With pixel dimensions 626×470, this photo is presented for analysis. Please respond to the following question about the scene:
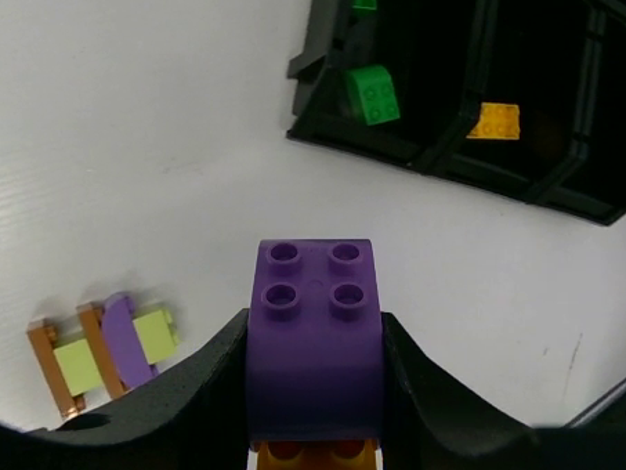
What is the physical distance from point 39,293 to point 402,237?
0.283m

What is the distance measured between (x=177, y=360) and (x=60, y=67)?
21.2cm

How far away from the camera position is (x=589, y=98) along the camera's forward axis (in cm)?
45.6

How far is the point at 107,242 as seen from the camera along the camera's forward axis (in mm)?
372

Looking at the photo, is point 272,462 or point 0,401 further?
point 0,401

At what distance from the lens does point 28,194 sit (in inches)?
13.87

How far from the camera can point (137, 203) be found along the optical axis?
14.96 inches

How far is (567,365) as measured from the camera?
56.4cm

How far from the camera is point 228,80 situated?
0.406m

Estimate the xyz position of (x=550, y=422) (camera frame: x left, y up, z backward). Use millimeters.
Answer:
(-254, -200, -555)

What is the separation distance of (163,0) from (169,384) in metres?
0.357

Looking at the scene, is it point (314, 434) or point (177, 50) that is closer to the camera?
point (314, 434)

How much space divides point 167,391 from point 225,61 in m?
0.353

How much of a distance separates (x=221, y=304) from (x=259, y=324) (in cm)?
28.4

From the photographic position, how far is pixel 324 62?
0.367 m

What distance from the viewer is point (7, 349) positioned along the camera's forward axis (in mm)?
348

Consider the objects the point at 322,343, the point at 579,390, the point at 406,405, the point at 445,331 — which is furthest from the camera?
the point at 579,390

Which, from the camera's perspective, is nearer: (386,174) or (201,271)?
(201,271)

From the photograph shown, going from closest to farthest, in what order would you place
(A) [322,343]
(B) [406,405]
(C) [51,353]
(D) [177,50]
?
(B) [406,405], (A) [322,343], (C) [51,353], (D) [177,50]

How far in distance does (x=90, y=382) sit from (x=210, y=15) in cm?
26.5

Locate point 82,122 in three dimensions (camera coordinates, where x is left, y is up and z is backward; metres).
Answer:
(0.151, 0.074, -0.365)

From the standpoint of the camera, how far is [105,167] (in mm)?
371

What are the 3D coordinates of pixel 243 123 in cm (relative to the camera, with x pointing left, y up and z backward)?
(5.1, 8.3, -41.1)
